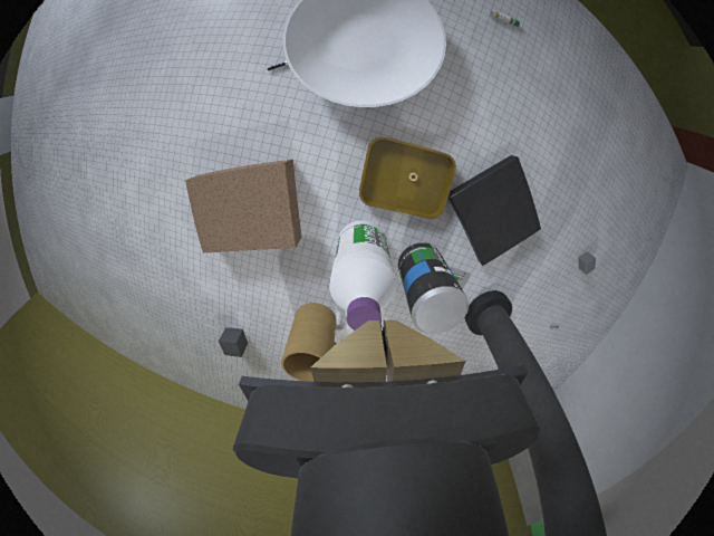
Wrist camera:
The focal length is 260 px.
Depth estimate for the tray @ column 395, row 182, please. Answer in metres.
The camera is separated from the tray @ column 395, row 182 by 0.31 m.
Tell me how far into the scene the cube @ column 233, row 342 sits, measured from the camera. Answer in metres.
The cube @ column 233, row 342 has a depth from the camera of 0.41 m.
Depth comparison between the box @ column 245, row 208 and the bottle @ column 363, row 273: which is farther?
Depth comparison of the box @ column 245, row 208 and the bottle @ column 363, row 273: the farther is the box.
Compare the depth of the can @ column 431, row 289 and the mug @ column 309, row 340; which is closer to the camera?
Between the can @ column 431, row 289 and the mug @ column 309, row 340, the lens is nearest to the can.
